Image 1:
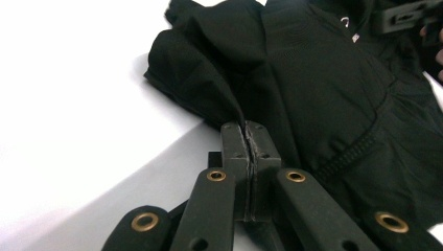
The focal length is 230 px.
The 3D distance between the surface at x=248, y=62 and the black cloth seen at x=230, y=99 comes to 4.2 centimetres.
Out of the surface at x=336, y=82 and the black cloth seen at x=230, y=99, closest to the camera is the black cloth seen at x=230, y=99.
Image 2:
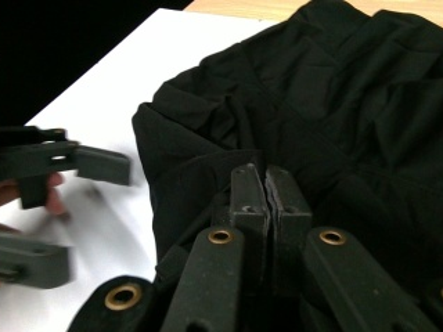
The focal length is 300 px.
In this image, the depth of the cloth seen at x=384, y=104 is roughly 17.3 centimetres.
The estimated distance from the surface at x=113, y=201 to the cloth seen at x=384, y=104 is 20.2 centimetres.
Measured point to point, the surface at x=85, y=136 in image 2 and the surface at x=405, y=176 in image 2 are 29.1 centimetres apart.
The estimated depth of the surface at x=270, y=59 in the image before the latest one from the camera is 15.3 centimetres.
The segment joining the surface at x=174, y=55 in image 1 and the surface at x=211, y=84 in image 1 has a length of 3.3 centimetres.
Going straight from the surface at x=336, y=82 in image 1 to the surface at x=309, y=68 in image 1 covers 2.4 centimetres.
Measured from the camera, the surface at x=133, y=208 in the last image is 22.3 centimetres away.
